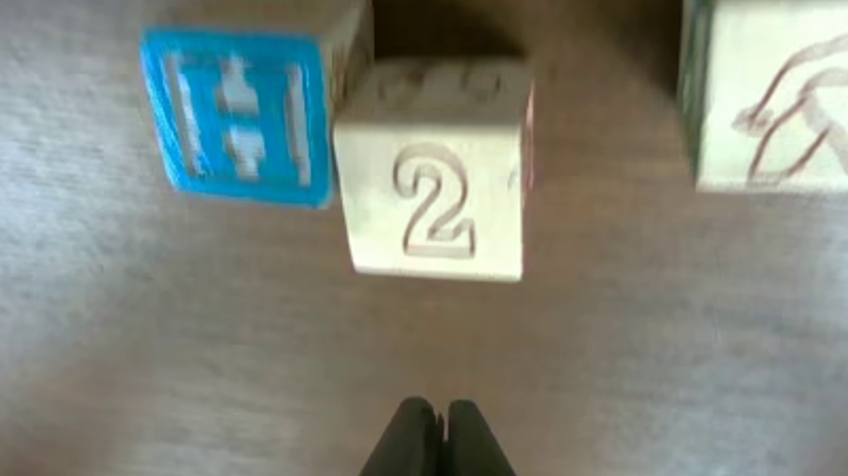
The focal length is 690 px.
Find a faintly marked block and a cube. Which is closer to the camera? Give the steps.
Faintly marked block: pixel (825, 17), depth ≈ 8.7 cm
Cube: pixel (434, 121), depth ≈ 10.8 cm
Depths: 8.7 < 10.8
Closer to the camera: faintly marked block
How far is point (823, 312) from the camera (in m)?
0.145
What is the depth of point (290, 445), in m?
0.201
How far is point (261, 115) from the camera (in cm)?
10.8
